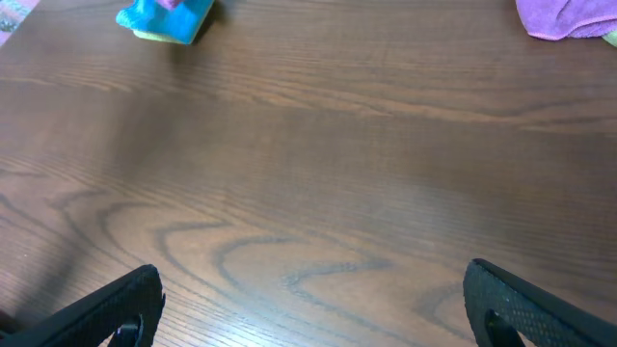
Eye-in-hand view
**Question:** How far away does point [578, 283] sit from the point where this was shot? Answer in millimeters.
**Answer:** 275

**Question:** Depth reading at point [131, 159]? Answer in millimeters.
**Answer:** 484

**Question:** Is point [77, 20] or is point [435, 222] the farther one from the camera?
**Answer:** point [77, 20]

